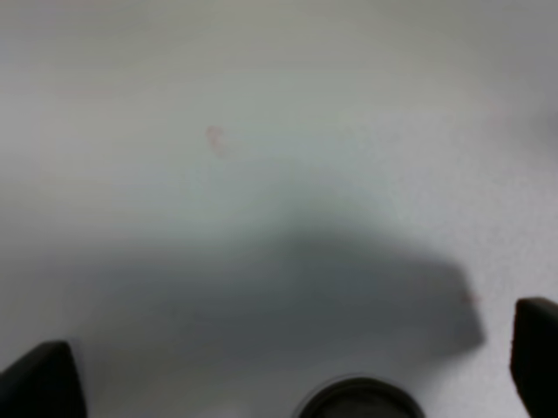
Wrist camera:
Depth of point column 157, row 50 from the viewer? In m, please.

I'd say 0.124 m.

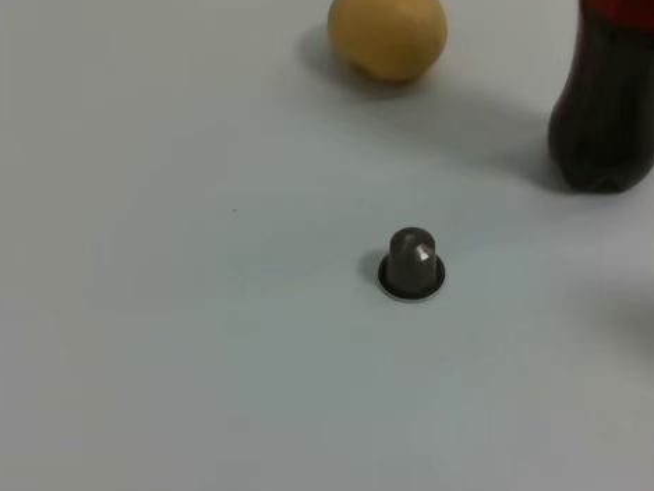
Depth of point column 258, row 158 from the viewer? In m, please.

I'd say 0.507 m.

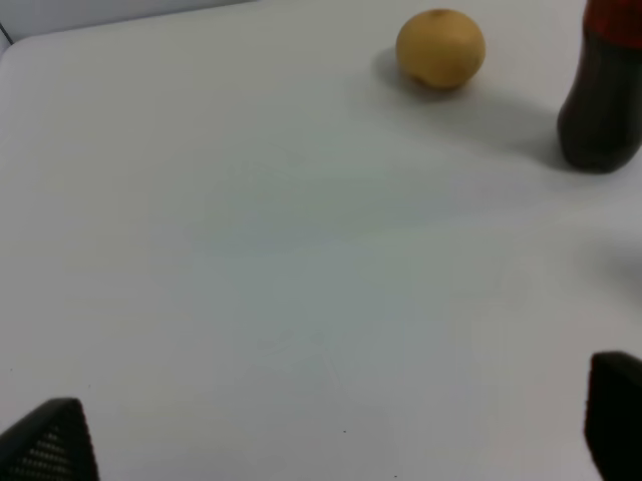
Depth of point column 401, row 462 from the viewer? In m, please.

I'd say 0.300 m.

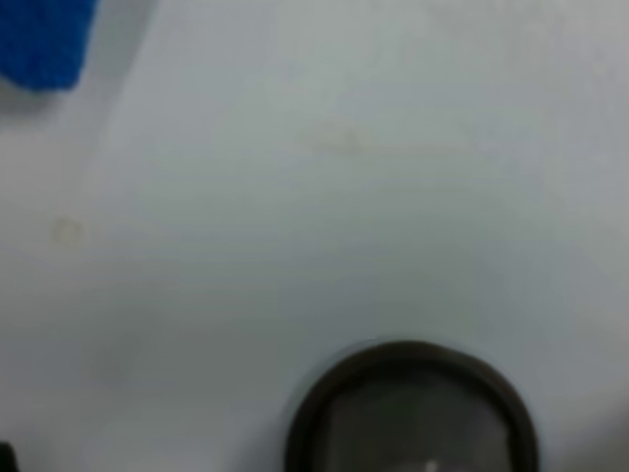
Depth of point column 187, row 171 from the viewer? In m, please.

I'd say 0.130 m.

